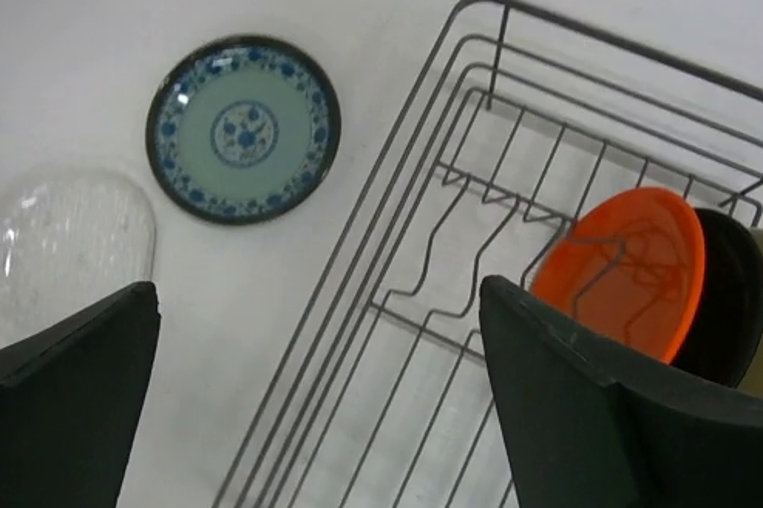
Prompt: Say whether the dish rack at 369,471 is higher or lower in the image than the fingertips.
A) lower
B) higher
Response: A)

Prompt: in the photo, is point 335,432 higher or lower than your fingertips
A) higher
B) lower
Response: B)

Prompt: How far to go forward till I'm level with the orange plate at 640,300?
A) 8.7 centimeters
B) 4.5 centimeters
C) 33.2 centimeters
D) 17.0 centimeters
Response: A)

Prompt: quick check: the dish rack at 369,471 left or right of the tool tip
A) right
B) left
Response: A)

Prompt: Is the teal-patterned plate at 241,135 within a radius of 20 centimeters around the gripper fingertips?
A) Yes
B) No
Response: B)

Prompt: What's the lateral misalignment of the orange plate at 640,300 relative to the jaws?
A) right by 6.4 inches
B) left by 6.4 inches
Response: A)

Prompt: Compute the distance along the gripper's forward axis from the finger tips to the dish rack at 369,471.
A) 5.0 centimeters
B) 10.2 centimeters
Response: A)

